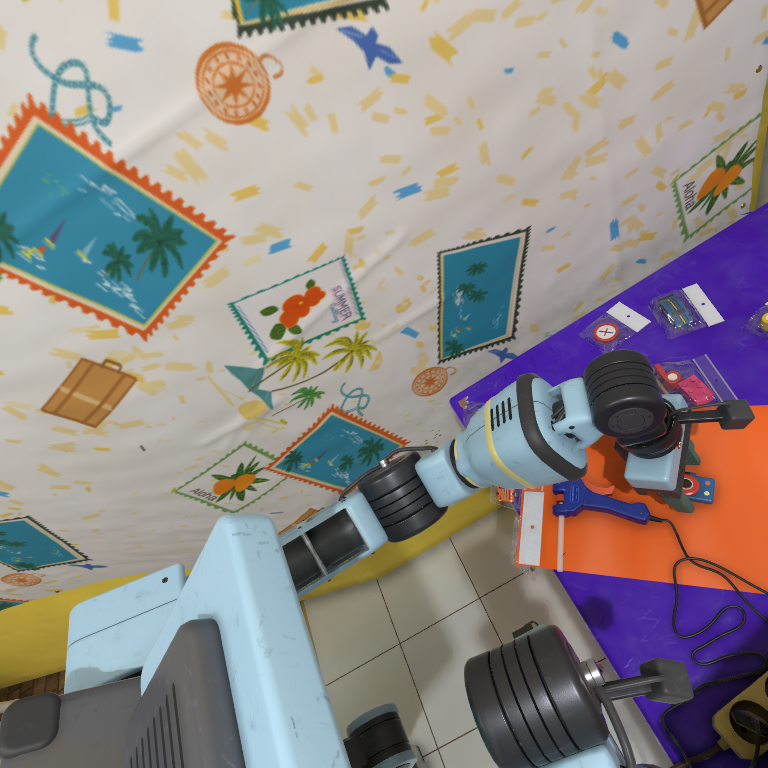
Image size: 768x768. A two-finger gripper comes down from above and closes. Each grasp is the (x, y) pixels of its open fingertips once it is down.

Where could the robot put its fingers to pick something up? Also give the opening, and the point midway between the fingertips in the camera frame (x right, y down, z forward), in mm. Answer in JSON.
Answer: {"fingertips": [[586, 337], [626, 330]], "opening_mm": 60, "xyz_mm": [363, -81, 837]}

